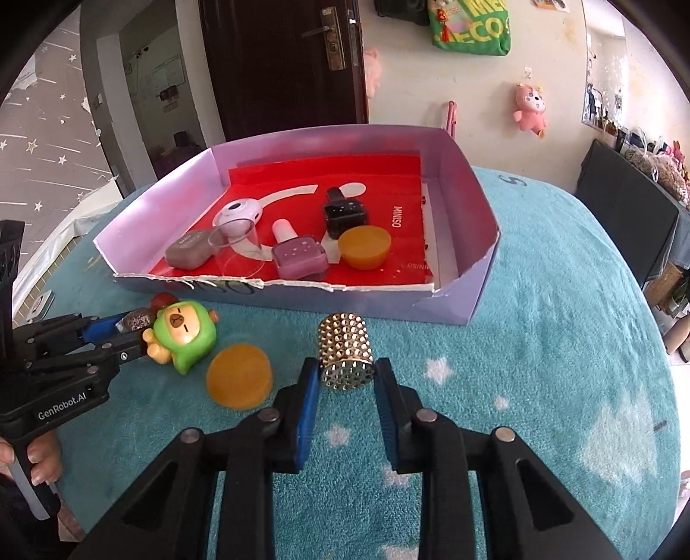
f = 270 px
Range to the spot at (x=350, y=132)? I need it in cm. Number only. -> 25.4
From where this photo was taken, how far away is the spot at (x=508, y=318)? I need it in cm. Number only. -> 14.4
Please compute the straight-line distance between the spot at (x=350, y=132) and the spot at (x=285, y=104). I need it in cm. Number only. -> 83.6
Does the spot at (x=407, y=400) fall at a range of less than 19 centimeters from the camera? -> yes
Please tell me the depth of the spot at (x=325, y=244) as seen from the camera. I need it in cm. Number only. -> 20.8
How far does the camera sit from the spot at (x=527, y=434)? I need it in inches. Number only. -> 3.8
